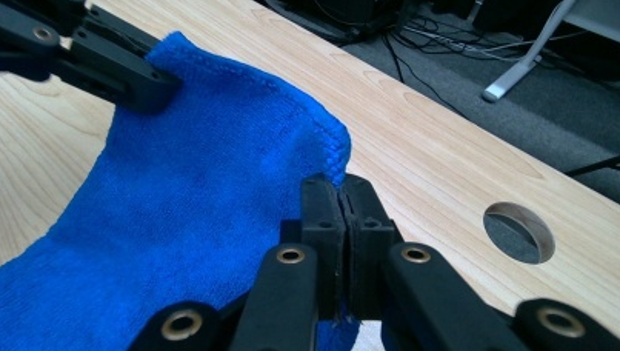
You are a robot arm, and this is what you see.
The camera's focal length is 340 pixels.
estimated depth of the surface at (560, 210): 26 centimetres.
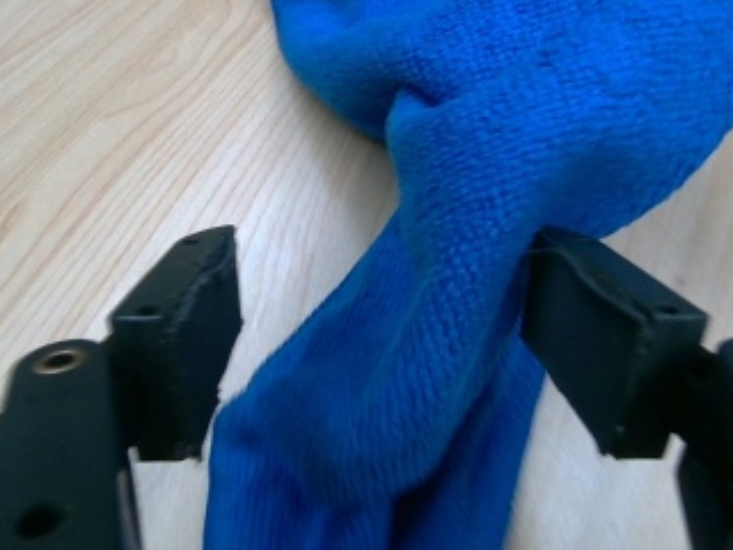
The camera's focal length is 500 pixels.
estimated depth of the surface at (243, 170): 17 centimetres.
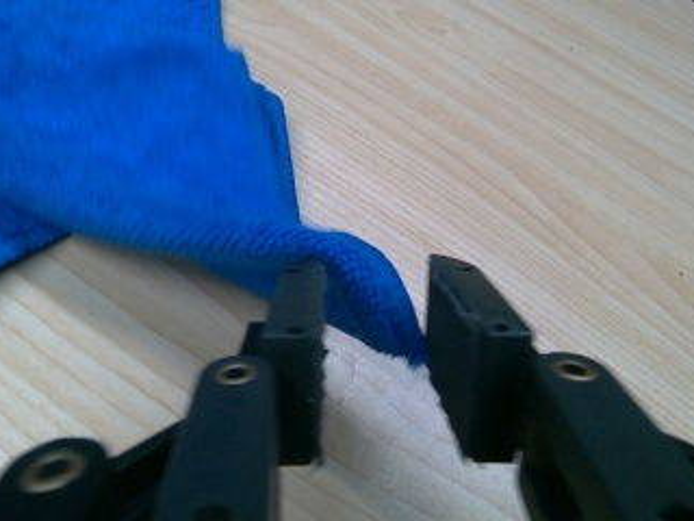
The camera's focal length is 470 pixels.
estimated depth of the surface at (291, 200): 16 centimetres.
